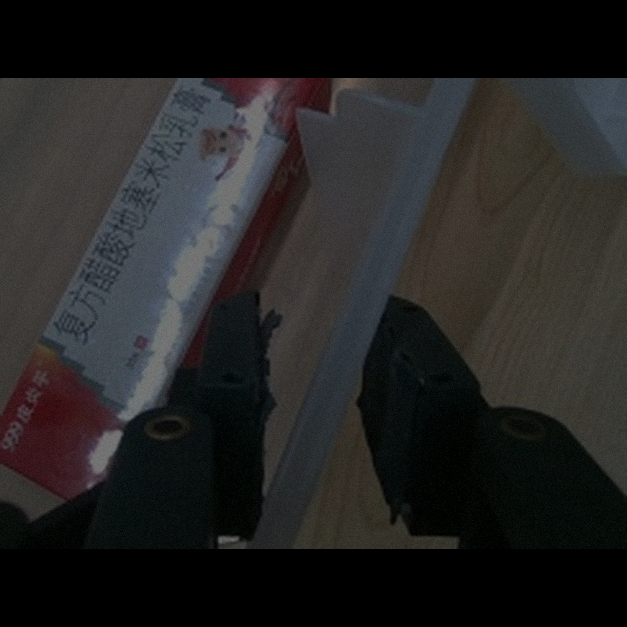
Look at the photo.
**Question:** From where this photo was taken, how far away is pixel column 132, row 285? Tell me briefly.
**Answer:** Pixel column 132, row 285 is at a depth of 15.0 cm.

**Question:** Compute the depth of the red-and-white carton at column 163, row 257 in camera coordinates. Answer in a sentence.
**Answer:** The picture puts the red-and-white carton at column 163, row 257 at a depth of 15.2 cm.

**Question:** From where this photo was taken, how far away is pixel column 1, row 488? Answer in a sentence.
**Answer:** The camera's distance to pixel column 1, row 488 comes out to 16.8 cm.

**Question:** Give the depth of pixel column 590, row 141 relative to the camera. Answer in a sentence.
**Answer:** From where the picture was taken, pixel column 590, row 141 is about 10.2 cm away.

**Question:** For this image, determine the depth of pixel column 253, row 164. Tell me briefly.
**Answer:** Pixel column 253, row 164 sits 15.6 cm from the camera.

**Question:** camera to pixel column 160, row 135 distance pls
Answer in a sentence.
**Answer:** In this image, the depth of pixel column 160, row 135 is roughly 15.8 cm.

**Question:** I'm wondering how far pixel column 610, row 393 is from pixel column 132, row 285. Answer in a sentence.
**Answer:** A straight line from pixel column 132, row 285 to pixel column 610, row 393 would be 13.9 cm long.

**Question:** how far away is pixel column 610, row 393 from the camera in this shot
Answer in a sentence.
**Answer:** The camera's distance to pixel column 610, row 393 comes out to 16.8 cm.

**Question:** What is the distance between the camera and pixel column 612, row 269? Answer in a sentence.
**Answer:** The z-distance from the camera to pixel column 612, row 269 is 17.5 cm.

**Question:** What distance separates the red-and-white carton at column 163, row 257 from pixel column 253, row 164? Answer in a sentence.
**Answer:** The segment joining the red-and-white carton at column 163, row 257 and pixel column 253, row 164 has a length of 3.6 cm.

